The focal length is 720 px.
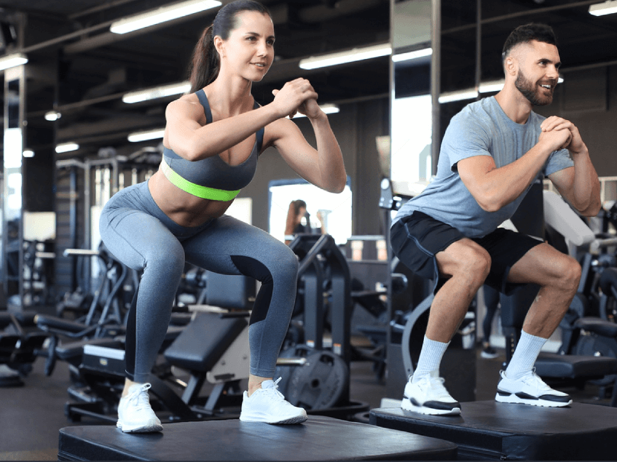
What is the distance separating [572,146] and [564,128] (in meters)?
0.10

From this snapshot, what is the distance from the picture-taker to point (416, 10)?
4043 millimetres

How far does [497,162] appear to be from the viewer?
2.25 m

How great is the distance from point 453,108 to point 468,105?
1.72m

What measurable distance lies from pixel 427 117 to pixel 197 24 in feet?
19.0

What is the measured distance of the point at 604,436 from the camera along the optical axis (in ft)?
6.66

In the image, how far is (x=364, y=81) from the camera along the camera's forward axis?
8812 millimetres

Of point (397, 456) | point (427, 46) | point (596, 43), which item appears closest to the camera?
point (397, 456)

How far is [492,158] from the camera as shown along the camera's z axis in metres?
2.15

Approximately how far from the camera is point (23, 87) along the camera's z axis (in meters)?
8.53

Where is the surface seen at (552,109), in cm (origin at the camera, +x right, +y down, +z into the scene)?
(254, -127, 755)

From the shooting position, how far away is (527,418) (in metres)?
2.14

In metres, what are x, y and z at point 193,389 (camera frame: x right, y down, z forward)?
(-0.60, 0.83, 3.78)

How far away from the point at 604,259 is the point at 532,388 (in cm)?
270

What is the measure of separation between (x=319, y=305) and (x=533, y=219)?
5.41ft

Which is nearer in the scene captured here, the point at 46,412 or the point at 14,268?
the point at 46,412

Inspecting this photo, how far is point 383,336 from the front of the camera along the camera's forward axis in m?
5.52

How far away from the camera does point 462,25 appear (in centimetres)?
409

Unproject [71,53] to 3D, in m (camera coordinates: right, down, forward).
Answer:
(-3.18, -2.38, 9.70)

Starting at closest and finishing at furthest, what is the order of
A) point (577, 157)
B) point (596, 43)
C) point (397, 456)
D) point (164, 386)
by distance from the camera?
point (397, 456) → point (577, 157) → point (164, 386) → point (596, 43)

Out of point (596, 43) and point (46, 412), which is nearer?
point (46, 412)

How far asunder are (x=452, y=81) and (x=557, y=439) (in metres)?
2.51
